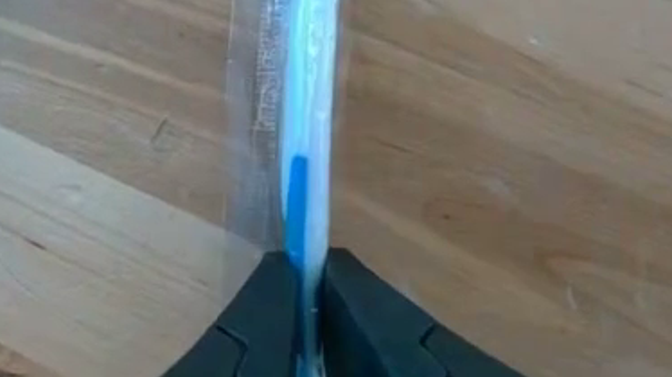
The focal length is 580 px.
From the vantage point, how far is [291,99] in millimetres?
100

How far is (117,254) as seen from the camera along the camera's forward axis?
10.6 cm

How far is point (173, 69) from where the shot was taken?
0.101 meters

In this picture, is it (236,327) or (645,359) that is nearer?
(236,327)

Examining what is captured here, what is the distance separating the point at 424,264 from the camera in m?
0.104

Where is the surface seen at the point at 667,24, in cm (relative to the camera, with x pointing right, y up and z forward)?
(5.1, 2.6, 9.6)

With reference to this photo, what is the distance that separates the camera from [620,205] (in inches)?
3.95

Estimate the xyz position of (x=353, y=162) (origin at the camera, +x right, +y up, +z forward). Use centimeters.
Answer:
(0.3, 0.5, 10.2)

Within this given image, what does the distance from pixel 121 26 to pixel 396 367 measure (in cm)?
7.5

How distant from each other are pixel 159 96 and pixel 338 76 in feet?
0.106

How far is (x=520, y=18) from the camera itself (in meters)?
0.097

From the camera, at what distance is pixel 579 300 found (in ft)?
0.338

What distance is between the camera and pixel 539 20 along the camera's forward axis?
0.097m

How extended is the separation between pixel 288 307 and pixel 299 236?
2.2 cm

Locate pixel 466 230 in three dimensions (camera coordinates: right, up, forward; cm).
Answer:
(2.1, -0.7, 10.2)

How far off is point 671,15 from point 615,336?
0.052 meters

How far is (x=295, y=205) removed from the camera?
0.330ft

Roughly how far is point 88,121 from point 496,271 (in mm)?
77

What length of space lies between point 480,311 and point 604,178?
3.0 centimetres

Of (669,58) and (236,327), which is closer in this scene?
(236,327)
